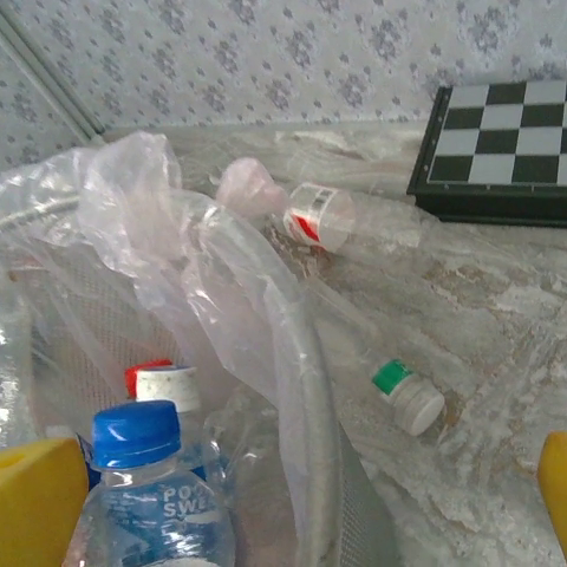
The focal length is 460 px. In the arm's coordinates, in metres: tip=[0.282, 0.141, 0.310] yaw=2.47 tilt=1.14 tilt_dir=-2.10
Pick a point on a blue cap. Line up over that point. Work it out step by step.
Blue cap: at (137, 436)
Going straight down, the gripper lands at: (337, 483)
Error right in the picture ~ -0.078 m
Error up in the picture ~ 0.029 m
Picture right, in the arm's axes = (cos(yaw), sin(yaw)) = (cos(2.47), sin(2.47)) = (-0.783, 0.622)
Picture up, in the arm's axes = (-sin(yaw), cos(yaw)) = (-0.622, -0.783)
Move = error right * picture right + error up * picture up = -0.078 * (-0.783, 0.622) + 0.029 * (-0.622, -0.783) = (0.043, -0.071) m
Target = tip + move = (0.282, 0.141) + (0.043, -0.071) = (0.325, 0.070) m
Distance to move = sqrt(0.043**2 + (-0.071)**2) = 0.083 m
Lined up before the move (within 0.02 m)? 0.083 >= 0.02, so no
